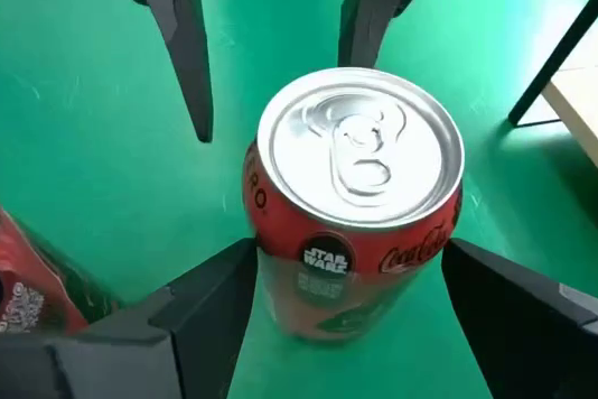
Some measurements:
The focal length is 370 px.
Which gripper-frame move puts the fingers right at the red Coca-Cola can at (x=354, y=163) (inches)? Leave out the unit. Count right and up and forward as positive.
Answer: [-0.1, 1.2, -0.4]
